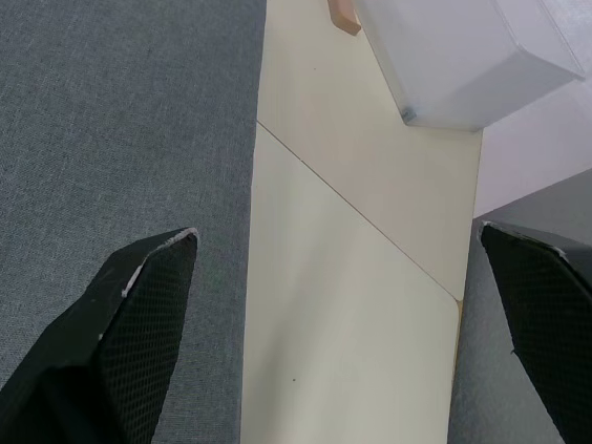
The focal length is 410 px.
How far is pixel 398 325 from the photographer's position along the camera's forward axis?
13.14 inches

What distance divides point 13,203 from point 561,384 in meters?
0.17

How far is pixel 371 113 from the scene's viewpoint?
0.43 metres

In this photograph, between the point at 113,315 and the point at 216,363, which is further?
the point at 216,363

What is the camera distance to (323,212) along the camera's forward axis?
329 millimetres

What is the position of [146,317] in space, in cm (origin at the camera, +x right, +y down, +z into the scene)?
(-2.6, 1.7, 7.3)

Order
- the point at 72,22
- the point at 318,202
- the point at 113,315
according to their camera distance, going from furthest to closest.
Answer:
1. the point at 318,202
2. the point at 72,22
3. the point at 113,315

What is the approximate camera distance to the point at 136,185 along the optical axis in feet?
0.59

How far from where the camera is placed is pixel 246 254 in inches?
7.95

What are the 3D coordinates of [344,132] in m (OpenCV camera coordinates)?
(0.046, -0.083, 0.385)

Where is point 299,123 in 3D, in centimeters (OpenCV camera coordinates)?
(0.3, -8.3, 34.9)

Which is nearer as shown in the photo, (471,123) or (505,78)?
(505,78)

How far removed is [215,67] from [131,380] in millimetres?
206

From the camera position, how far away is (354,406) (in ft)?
0.91

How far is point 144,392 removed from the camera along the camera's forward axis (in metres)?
0.07

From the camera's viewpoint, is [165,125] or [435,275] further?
[435,275]

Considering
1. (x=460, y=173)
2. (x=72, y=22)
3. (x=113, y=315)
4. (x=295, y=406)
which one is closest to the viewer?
(x=113, y=315)

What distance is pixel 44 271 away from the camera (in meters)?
0.15

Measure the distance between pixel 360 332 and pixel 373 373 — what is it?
2.9 centimetres

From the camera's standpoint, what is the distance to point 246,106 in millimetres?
239

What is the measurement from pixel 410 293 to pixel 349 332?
89 mm

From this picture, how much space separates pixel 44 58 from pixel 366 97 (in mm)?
323

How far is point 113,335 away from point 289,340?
21.0cm
